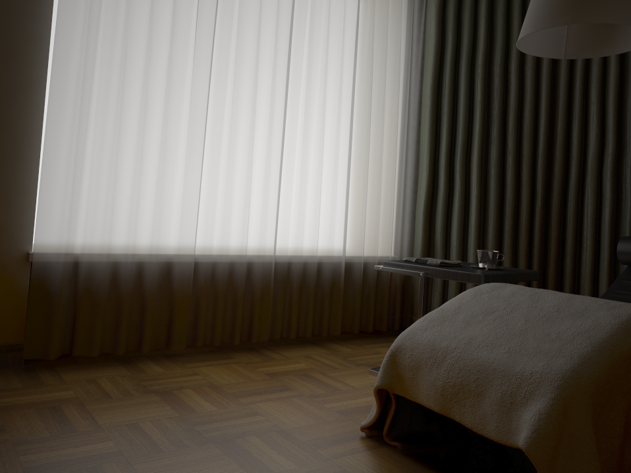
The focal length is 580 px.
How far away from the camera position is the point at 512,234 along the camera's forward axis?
346cm

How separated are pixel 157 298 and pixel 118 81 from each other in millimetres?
1000

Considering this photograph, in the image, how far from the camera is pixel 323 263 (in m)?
3.28

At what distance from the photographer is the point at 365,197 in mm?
3375

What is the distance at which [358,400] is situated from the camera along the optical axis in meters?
2.35

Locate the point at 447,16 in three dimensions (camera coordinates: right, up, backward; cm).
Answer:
(82, 136, -349)

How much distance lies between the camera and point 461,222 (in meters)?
3.50

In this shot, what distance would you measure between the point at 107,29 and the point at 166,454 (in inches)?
70.1

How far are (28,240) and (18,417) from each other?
0.82m

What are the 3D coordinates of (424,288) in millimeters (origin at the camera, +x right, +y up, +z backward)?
(467, -222, -2528)

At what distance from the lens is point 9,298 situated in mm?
2454

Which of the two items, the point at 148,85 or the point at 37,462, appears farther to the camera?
the point at 148,85

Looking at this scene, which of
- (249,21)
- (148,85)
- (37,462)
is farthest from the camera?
(249,21)

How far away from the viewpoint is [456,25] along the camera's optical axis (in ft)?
11.4

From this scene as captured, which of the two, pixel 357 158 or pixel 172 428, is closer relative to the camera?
pixel 172 428

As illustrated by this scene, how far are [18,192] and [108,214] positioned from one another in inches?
14.6

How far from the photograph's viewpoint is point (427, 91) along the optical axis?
353cm

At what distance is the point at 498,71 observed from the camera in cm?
343

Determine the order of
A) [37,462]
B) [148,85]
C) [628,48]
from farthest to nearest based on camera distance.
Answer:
[148,85] → [628,48] → [37,462]

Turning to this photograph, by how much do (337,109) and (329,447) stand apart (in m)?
1.93

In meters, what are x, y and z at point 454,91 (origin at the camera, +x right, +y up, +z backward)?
(0.87, 0.90, -3.55)

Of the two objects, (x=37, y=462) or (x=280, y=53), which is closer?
(x=37, y=462)

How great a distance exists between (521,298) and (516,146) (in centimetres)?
179
